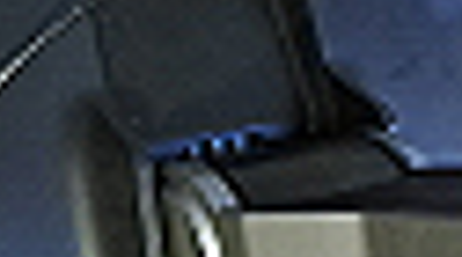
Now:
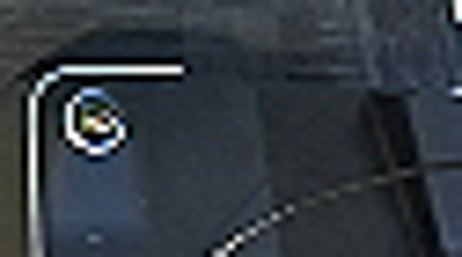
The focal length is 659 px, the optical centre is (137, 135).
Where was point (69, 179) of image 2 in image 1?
out of view
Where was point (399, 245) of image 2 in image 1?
[270, 59]
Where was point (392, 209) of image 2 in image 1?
[261, 14]
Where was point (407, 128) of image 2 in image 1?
out of view
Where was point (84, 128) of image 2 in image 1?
out of view
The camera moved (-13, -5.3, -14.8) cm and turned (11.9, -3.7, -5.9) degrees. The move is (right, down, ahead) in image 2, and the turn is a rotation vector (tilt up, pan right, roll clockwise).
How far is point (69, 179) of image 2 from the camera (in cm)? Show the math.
In image 1: out of view, so can't triangulate
Depth by eye ≈ 56.0 cm
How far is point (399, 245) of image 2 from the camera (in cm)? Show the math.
In image 1: (270, 59)
Lens distortion: small
Corrected for the turn = (270, 59) rotated by (-11.9, 3.7, 5.9) degrees = (315, 213)
Shift in x = 315 - 399 = -84 px
Pixels from centre = 315 - 137 = 178 px
Depth = (focal length × move right - pixels from centre × move ahead) / shift = (659 × (-13) - 178 × (-14.8)) / (-84) = (-8567 - (-2634.4)) / (-84) = -5932.6 / (-84) = 70.6 cm
